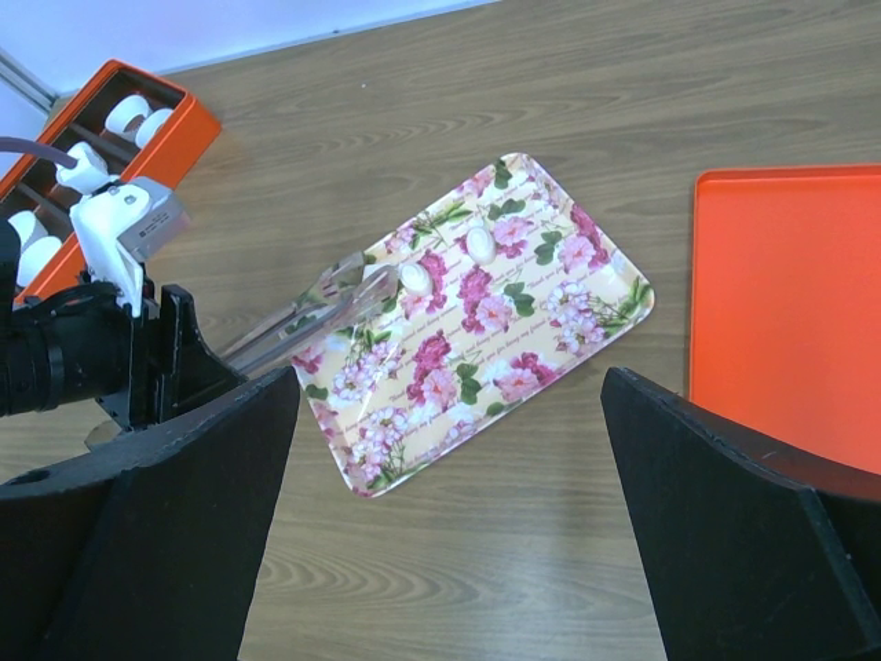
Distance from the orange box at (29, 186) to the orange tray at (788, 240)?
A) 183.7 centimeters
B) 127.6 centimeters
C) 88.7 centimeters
C) 88.7 centimeters
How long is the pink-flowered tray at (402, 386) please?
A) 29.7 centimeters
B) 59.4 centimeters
A) 29.7 centimeters
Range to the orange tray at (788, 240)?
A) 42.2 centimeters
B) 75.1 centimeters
A) 42.2 centimeters
